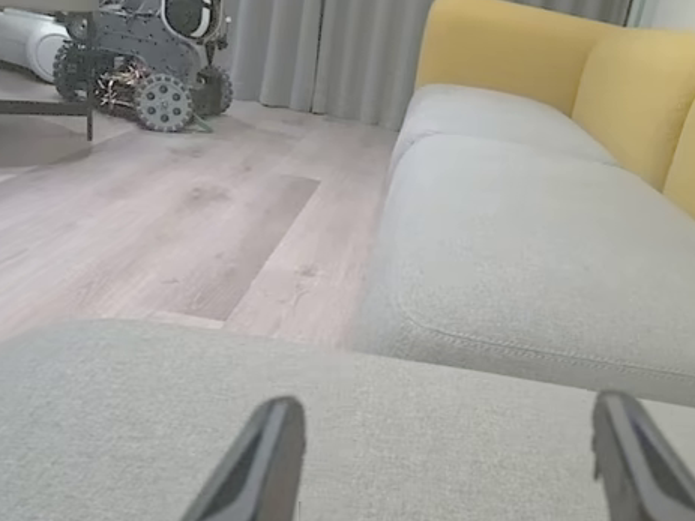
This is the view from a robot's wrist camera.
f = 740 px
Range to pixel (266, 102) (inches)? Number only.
149.5
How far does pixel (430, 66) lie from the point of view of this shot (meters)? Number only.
2.921
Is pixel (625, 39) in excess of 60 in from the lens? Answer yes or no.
Yes.
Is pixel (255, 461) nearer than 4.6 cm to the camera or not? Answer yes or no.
No.
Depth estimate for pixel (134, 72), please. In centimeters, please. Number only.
292.1
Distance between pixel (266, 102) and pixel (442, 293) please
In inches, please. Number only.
126.2
